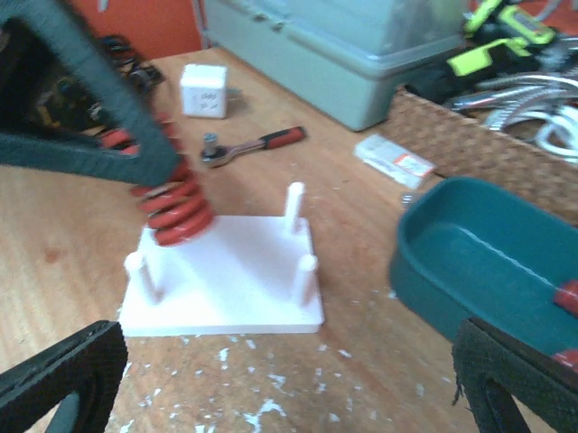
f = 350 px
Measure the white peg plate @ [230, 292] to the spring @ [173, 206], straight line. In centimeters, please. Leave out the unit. 16.7
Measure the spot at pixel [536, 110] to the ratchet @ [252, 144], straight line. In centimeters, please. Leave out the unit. 35.2
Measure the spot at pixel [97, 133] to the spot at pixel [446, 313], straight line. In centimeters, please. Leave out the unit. 44.3
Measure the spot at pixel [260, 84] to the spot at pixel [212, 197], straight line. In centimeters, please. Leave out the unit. 29.1
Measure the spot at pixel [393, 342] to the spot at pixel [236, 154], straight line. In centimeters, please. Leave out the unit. 28.6
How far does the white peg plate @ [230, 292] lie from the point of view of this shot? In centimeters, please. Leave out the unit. 29.4
